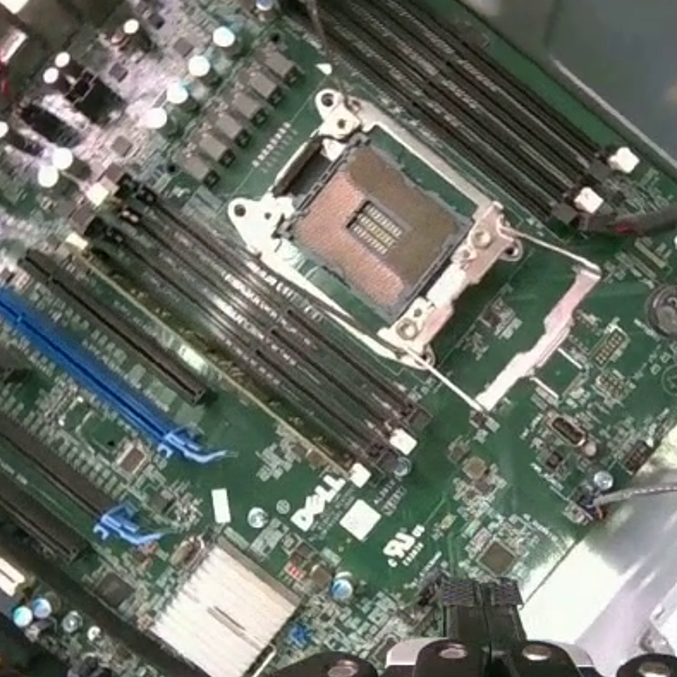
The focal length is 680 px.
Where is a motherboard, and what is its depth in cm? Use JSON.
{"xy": [267, 346], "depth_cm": 27.3}
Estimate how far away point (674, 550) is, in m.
0.291
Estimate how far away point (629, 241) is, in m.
0.273
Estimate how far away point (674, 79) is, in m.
0.220
